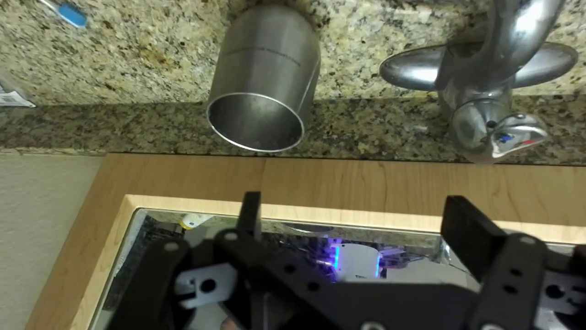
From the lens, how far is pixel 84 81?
440 mm

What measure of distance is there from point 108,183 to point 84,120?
0.421 ft

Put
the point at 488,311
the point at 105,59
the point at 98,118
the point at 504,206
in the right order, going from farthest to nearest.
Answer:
the point at 98,118
the point at 105,59
the point at 504,206
the point at 488,311

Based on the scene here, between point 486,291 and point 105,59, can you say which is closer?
point 486,291

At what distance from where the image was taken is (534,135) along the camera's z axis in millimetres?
178

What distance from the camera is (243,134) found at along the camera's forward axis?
0.985 feet

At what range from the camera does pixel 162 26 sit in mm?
333

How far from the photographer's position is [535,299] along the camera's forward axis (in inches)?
3.22

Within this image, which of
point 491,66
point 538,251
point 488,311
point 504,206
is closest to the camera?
point 488,311

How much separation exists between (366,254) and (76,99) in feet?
2.995

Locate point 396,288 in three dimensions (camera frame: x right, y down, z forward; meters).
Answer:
(0.029, 0.034, 0.093)

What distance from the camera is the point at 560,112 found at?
30.9cm

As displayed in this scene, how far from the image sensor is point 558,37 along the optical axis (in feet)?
0.876

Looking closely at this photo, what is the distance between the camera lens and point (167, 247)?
0.105 meters

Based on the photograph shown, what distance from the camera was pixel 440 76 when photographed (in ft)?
0.968

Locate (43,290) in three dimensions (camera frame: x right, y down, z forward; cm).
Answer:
(-26.1, 13.0, 35.2)

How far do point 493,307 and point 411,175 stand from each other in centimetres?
25.1

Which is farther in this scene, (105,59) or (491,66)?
(105,59)

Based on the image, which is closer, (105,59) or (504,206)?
(504,206)

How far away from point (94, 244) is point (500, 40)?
40.9 cm

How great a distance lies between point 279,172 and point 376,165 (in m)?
0.099

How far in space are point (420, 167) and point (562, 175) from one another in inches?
4.43

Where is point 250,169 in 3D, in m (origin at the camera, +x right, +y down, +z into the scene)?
(-0.046, 0.003, 0.366)
